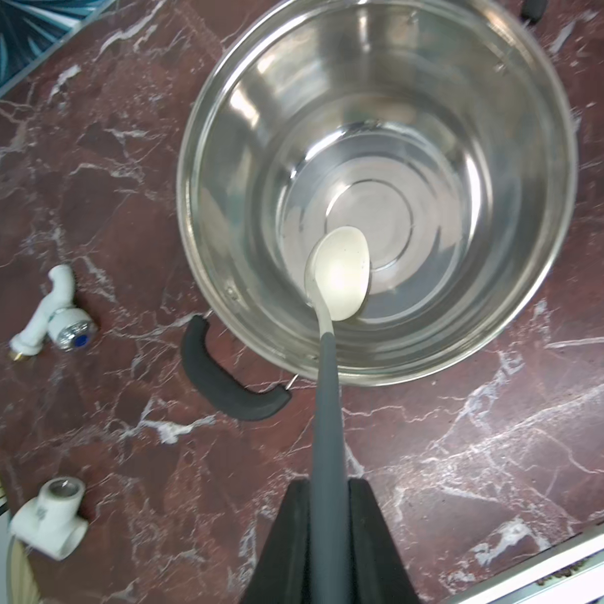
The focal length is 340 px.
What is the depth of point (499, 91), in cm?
23.9
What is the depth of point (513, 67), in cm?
22.3
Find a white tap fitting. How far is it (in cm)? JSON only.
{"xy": [52, 313], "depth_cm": 36.2}
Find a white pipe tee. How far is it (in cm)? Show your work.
Position in the image: (52, 518)
Edges: (36, 497), (81, 539)
Span in pixels = √((81 − 36)² + (539 − 497)²) = 62 px
True span ≈ 6.4 cm
Depth = focal length × true span / span in pixels = 340 × 6.4 / 62 = 35.1 cm
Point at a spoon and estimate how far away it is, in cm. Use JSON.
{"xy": [326, 376], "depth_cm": 13.3}
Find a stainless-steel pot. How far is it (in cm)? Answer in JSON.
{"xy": [499, 157], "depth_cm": 26.1}
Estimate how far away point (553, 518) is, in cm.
29.6
